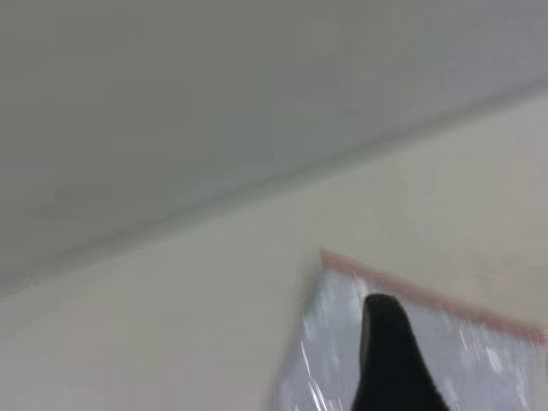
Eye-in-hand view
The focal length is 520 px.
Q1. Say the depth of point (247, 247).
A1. 71.2 cm

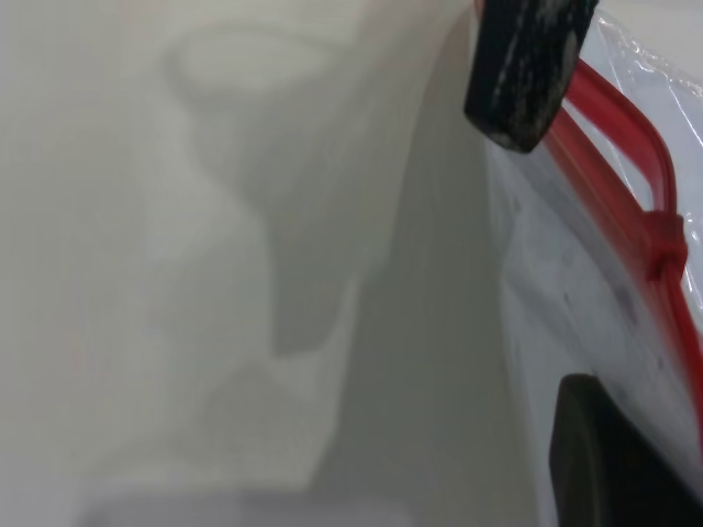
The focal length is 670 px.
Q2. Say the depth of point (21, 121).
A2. 23.4 cm

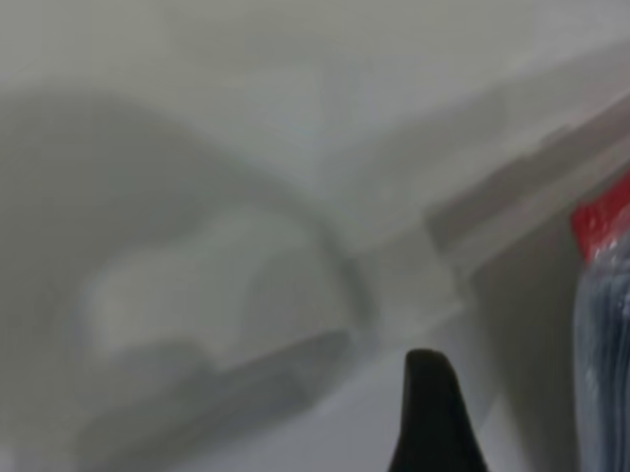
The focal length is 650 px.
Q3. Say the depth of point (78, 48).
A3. 10.0 cm

